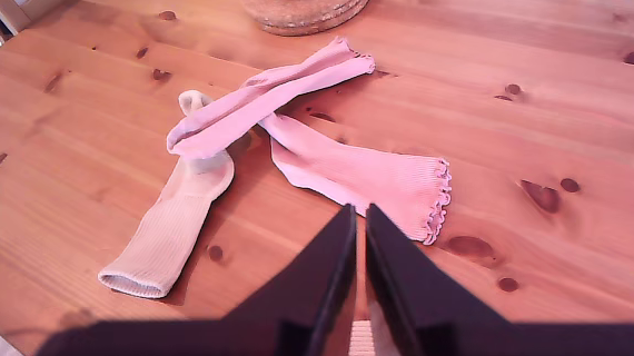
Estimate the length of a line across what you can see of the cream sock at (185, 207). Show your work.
Physical span ≈ 15.1 cm
Endpoints: (126, 293), (225, 151)
Span in the image = √((225 − 126)² + (293 − 151)²) = 173 px
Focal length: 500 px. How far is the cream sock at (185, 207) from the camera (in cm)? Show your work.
Depth = focal length × physical span ÷ span in the image = 500 × 15.1 ÷ 173 = 43.6 cm
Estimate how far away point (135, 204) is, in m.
0.50
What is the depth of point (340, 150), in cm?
49.6
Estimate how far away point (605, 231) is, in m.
0.40
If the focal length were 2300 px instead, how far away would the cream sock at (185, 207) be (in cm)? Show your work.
Depth = focal length × physical span ÷ span in the image = 2300 × 15.1 ÷ 173 = 200.8 cm
